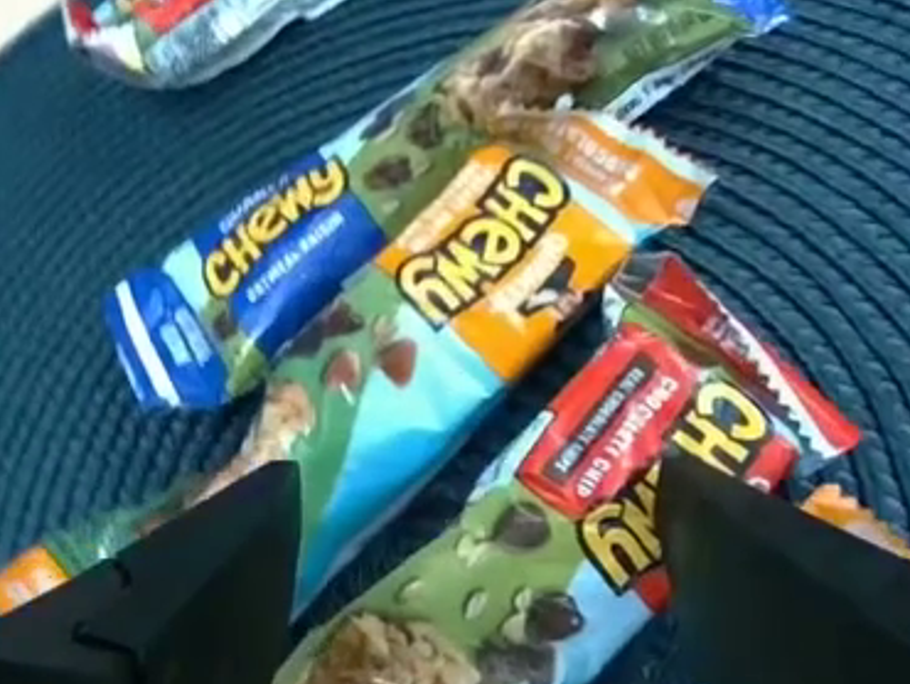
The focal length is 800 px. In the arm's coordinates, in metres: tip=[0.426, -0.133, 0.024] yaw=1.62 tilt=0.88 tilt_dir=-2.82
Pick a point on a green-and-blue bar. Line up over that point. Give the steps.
Green-and-blue bar: pixel (443, 599)
Spot straight below the gripper: (495, 512)
Error right in the image: about -0.009 m
Error up in the image: about -0.012 m
Image right, in the arm's axes = (cos(yaw), sin(yaw)) = (cos(1.62), sin(1.62)) = (-0.049, 0.999)
Image up, in the arm's axes = (-sin(yaw), cos(yaw)) = (-0.999, -0.049)
Move = error right * image right + error up * image up = -0.009 * (-0.049, 0.999) + (-0.012) * (-0.999, -0.049) = (0.012, -0.008) m
New position = tip + move = (0.426, -0.133) + (0.012, -0.008) = (0.438, -0.141) m
Length of the move = sqrt(0.012^2 + (-0.008)^2) = 0.014 m
Lined up to begin with (within 0.02 m)? 0.014 < 0.02, so yes
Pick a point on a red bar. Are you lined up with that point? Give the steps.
Red bar: pixel (665, 412)
Spot straight below the gripper: (495, 512)
Error right in the image: about 0.026 m
Error up in the image: about 0.013 m
Image right, in the arm's axes = (cos(yaw), sin(yaw)) = (cos(1.62), sin(1.62)) = (-0.049, 0.999)
Image up, in the arm's axes = (-sin(yaw), cos(yaw)) = (-0.999, -0.049)
Move = error right * image right + error up * image up = 0.026 * (-0.049, 0.999) + 0.013 * (-0.999, -0.049) = (-0.014, 0.025) m
New position = tip + move = (0.426, -0.133) + (-0.014, 0.025) = (0.412, -0.108) m
Length of the move = sqrt((-0.014)^2 + 0.025^2) = 0.029 m
Lined up (within 0.02 m)? 0.029 >= 0.02, so no
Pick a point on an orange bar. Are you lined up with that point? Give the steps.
Orange bar: pixel (517, 254)
Spot straight below the gripper: (495, 512)
Error right in the image: about 0.006 m
Error up in the image: about 0.043 m
Image right, in the arm's axes = (cos(yaw), sin(yaw)) = (cos(1.62), sin(1.62)) = (-0.049, 0.999)
Image up, in the arm's axes = (-sin(yaw), cos(yaw)) = (-0.999, -0.049)
Move = error right * image right + error up * image up = 0.006 * (-0.049, 0.999) + 0.043 * (-0.999, -0.049) = (-0.043, 0.004) m
New position = tip + move = (0.426, -0.133) + (-0.043, 0.004) = (0.383, -0.129) m
Length of the move = sqrt((-0.043)^2 + 0.004^2) = 0.043 m
Lined up (within 0.02 m)? 0.043 >= 0.02, so no
